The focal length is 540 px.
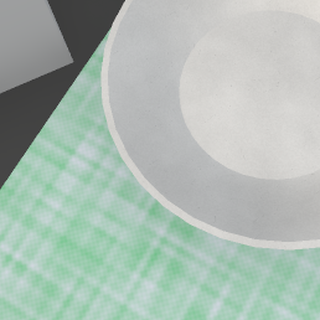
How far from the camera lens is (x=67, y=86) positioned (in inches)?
10.21

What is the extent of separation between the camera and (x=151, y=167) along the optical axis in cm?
22.2

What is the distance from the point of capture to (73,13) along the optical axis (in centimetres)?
27.1

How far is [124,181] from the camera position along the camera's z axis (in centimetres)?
24.3

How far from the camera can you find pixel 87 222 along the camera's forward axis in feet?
0.78

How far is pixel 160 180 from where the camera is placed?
220mm

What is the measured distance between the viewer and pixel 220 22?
25.8 cm

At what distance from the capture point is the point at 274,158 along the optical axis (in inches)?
9.33

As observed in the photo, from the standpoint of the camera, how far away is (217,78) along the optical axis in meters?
0.25
